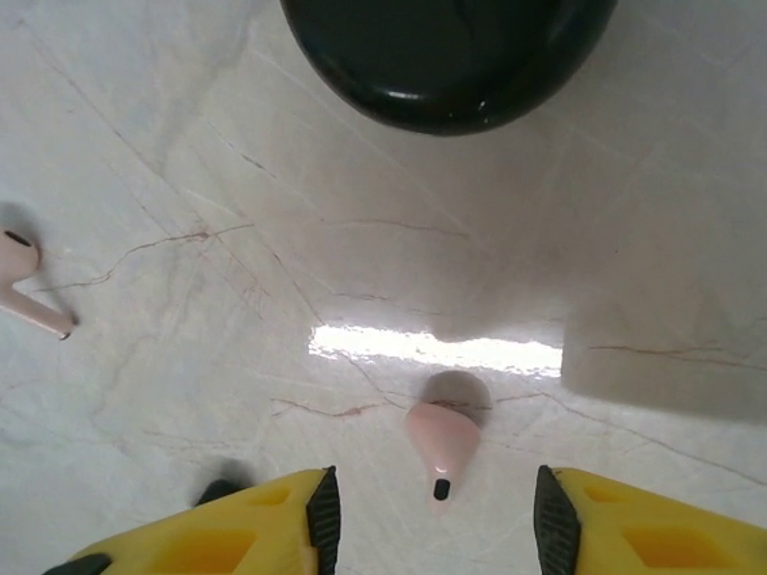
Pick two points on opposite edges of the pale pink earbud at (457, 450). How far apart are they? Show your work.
Actual span ≈ 1.3 cm
Edge pixels: (423, 460), (479, 444)
Span in the image = √((479 − 423)² + (460 − 444)²) = 58 px
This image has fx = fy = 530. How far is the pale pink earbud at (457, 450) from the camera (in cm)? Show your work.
Depth = focal length × actual span ÷ span in the image = 530 × 1.3 ÷ 58 = 11.9 cm
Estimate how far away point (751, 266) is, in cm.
8.7
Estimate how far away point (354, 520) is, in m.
0.145
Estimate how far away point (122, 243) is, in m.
0.131
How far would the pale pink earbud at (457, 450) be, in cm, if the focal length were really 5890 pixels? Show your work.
Depth = focal length × actual span ÷ span in the image = 5890 × 1.3 ÷ 58 = 132.0 cm
